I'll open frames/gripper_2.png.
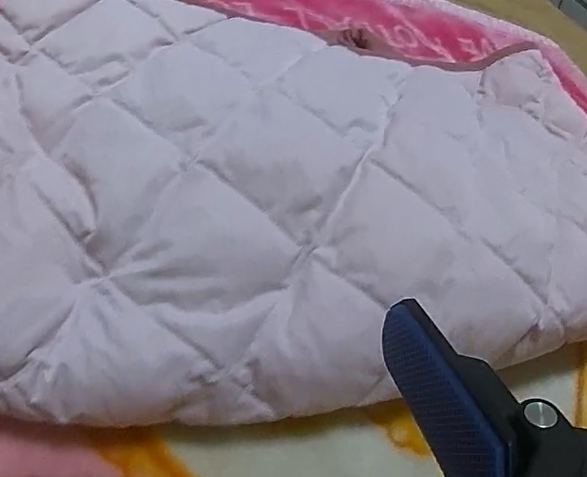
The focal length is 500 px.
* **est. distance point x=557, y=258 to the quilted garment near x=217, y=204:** 224mm.
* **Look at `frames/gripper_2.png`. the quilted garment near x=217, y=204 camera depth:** 249mm.
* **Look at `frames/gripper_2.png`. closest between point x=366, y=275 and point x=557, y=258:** Point x=366, y=275.
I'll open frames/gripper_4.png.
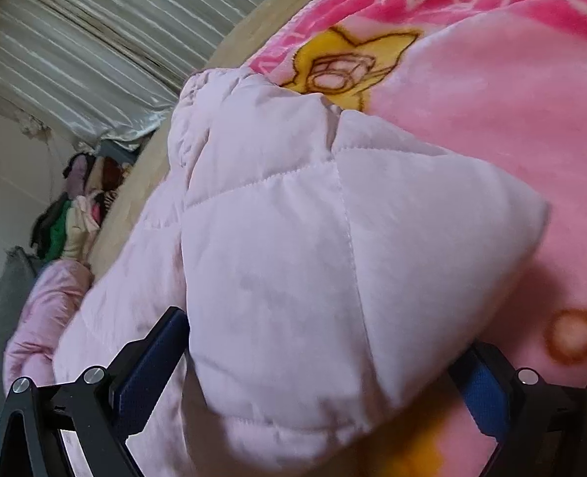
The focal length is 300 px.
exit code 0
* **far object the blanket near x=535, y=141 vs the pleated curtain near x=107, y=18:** The pleated curtain.
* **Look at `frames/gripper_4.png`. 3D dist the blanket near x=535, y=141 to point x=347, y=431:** 134mm.
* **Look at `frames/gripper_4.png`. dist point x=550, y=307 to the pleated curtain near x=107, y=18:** 2727mm.
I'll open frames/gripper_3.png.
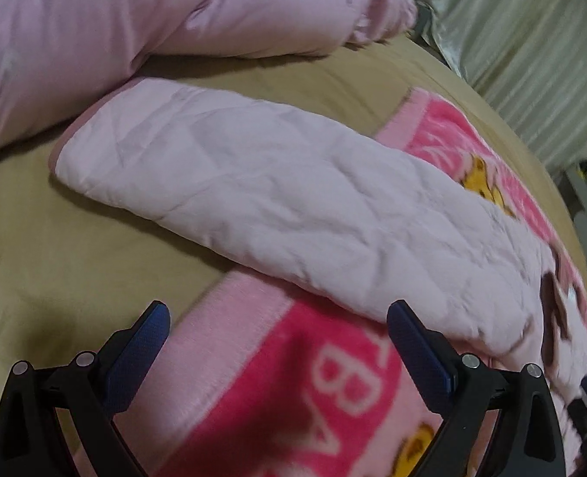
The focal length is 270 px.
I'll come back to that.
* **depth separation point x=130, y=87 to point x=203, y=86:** 71mm.
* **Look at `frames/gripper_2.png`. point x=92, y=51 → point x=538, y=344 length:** 334mm.
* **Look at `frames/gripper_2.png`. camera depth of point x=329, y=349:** 242mm.
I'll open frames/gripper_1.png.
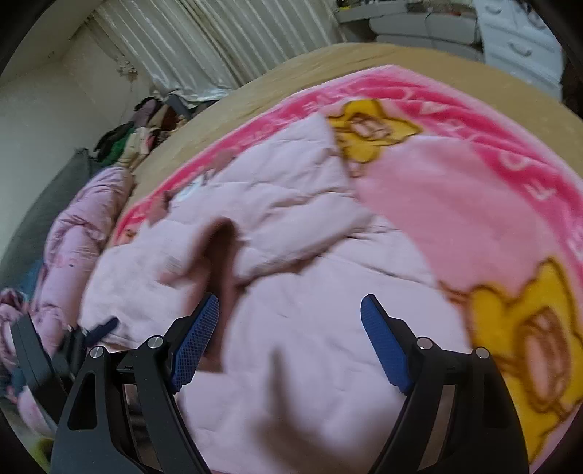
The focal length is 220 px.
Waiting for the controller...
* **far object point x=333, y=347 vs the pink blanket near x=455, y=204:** The pink blanket near x=455, y=204.
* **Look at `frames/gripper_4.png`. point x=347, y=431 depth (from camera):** 77mm.
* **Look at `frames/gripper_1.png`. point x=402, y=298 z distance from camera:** 127mm.
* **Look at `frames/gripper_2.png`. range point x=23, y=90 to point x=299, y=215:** 174mm.
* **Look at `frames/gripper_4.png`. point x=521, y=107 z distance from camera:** 101mm.
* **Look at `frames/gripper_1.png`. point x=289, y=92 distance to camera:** 596mm.
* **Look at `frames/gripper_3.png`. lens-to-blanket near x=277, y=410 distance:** 119mm.
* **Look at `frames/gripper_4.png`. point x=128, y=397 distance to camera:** 66mm.
